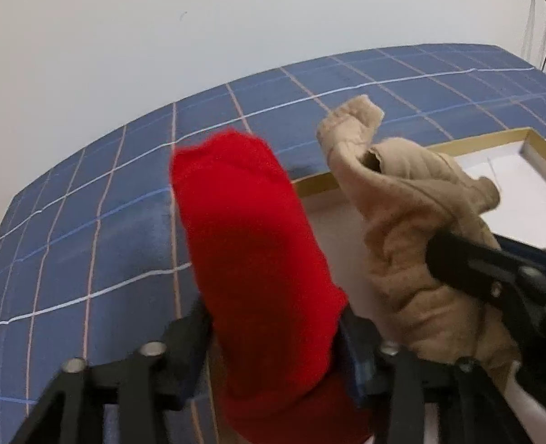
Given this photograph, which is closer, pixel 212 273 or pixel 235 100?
pixel 212 273

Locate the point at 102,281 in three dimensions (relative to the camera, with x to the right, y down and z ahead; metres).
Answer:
(-0.140, 0.049, 0.195)

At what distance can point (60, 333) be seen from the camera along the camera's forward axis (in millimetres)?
169

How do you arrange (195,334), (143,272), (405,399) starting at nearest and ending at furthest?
1. (405,399)
2. (195,334)
3. (143,272)

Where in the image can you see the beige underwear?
(405,233)

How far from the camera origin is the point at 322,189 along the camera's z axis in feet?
0.68

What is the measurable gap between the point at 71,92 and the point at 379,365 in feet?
1.60

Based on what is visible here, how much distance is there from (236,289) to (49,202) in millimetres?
387

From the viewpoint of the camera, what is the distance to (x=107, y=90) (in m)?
0.34

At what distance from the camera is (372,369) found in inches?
2.73

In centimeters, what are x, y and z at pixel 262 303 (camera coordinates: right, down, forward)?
(-0.3, 2.6, 8.8)

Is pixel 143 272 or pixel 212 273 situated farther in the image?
pixel 143 272

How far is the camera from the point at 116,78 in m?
0.33

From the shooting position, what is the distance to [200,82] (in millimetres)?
383

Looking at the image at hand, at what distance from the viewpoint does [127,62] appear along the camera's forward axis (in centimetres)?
31.9

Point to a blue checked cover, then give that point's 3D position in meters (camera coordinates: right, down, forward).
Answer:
[97, 242], at (-0.167, 0.019, 0.227)

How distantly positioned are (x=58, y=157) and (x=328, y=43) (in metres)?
0.50

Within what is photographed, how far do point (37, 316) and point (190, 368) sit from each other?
0.774 feet

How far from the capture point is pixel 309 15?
336 mm
